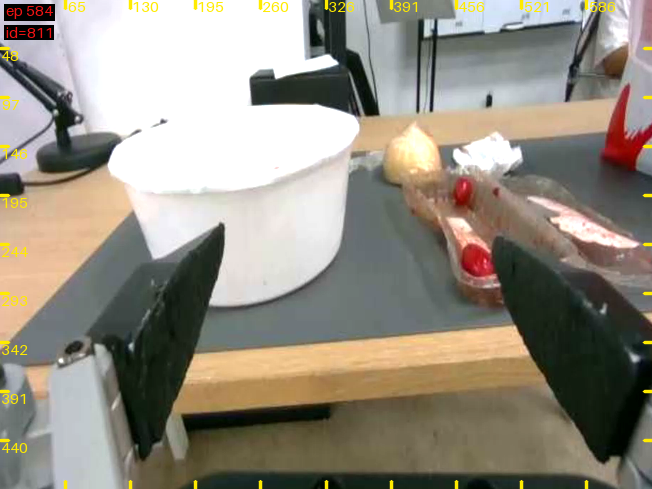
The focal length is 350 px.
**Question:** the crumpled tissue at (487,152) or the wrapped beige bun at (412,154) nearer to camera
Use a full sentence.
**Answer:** Of the crumpled tissue at (487,152) and the wrapped beige bun at (412,154), the camera is closer to the wrapped beige bun.

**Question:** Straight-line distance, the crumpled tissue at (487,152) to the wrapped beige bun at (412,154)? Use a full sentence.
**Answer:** As the crow flies, the crumpled tissue at (487,152) to the wrapped beige bun at (412,154) is 5.9 inches.

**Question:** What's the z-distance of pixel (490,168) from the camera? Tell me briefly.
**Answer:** The range from the camera to pixel (490,168) is 18.7 inches.

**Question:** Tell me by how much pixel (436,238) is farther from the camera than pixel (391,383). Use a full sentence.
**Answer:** Pixel (436,238) is more remote from the camera than pixel (391,383) by 4.7 inches.

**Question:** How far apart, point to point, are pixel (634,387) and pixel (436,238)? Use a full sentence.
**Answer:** A string stretched from pixel (634,387) to pixel (436,238) would measure 11.8 inches.

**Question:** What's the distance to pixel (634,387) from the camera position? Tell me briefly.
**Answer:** The camera sees pixel (634,387) at a depth of 2.7 inches.

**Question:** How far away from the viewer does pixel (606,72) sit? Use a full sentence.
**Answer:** From where the picture was taken, pixel (606,72) is about 68.9 inches away.

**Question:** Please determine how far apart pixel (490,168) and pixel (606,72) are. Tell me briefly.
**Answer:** Pixel (490,168) and pixel (606,72) are 73.1 inches apart.

